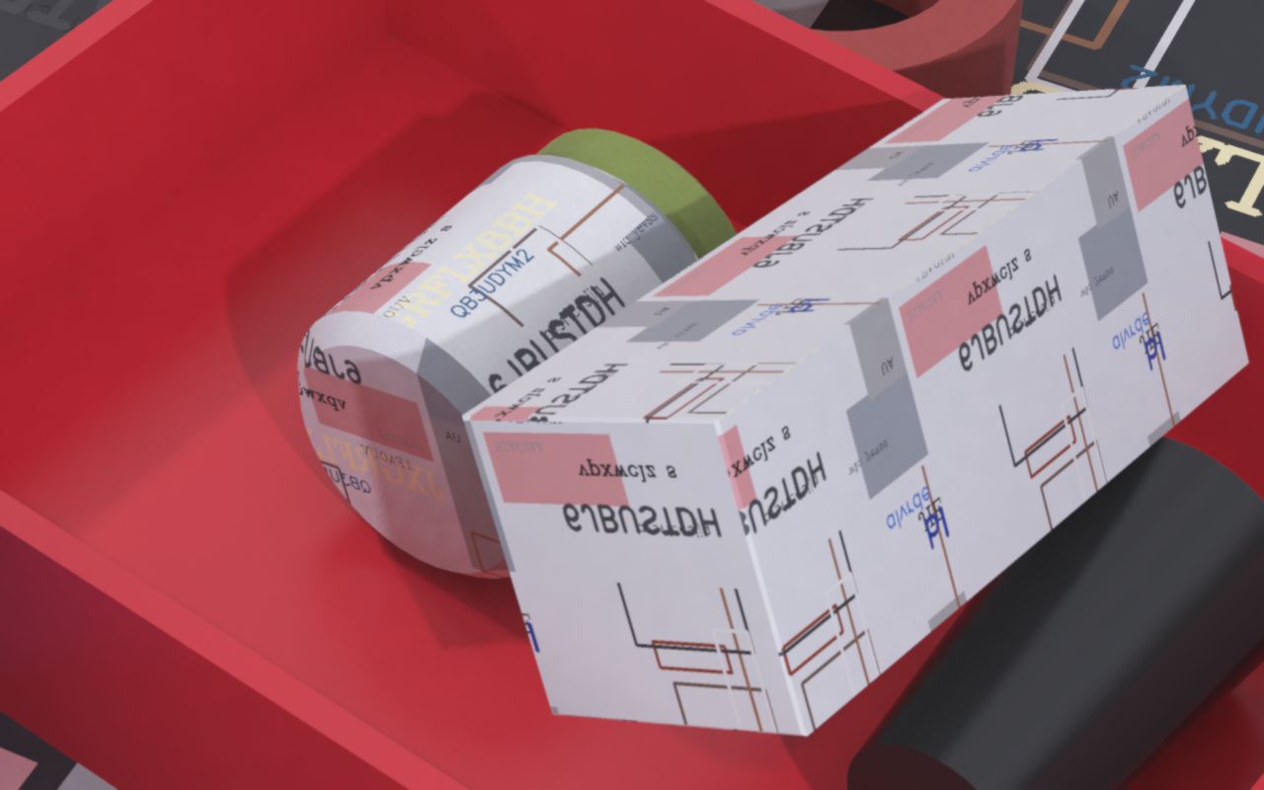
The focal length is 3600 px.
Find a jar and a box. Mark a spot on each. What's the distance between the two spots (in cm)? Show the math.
Jar: pixel (487, 327), depth ≈ 86.3 cm
Box: pixel (858, 409), depth ≈ 76.8 cm
Gap in the image plane ≈ 8.5 cm
Depth gap = 86.3 - 76.8 = 9.5 cm
Distance = sqrt(gap in the image plane^2 + depth gap^2) = sqrt(8.5^2 + 9.5^2) = 12.7 cm
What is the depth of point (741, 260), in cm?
83.0
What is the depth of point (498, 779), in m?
0.867
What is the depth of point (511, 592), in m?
0.909
